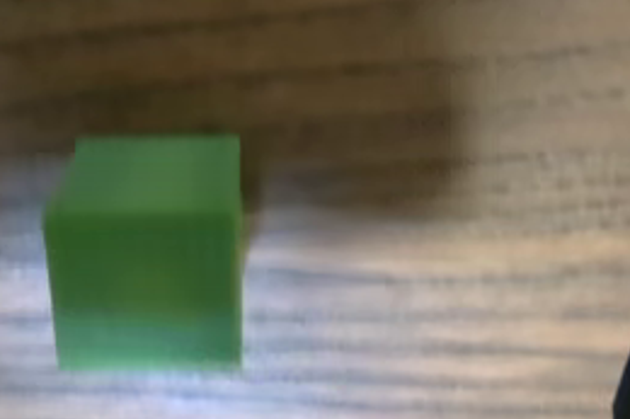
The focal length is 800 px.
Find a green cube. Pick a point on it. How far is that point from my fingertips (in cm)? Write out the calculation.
Where the fingertips would meet: at (228, 375), depth ≈ 9.9 cm
Green cube: at (151, 250), depth ≈ 10.7 cm
Forward = object depth - fingertip depth = 10.7 - 9.9 = 0.8 cm
Right of the fingertips ≈ -1.0 cm
Down from the fingertips ≈ -1.5 cm
Distance = sqrt(forward^2 + right^2 + down^2) = sqrt(0.8^2 + (-1.0)^2 + (-1.5)^2) = 2.0 cm
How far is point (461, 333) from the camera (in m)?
0.145
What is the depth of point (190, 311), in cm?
10.9
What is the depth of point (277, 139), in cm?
13.3
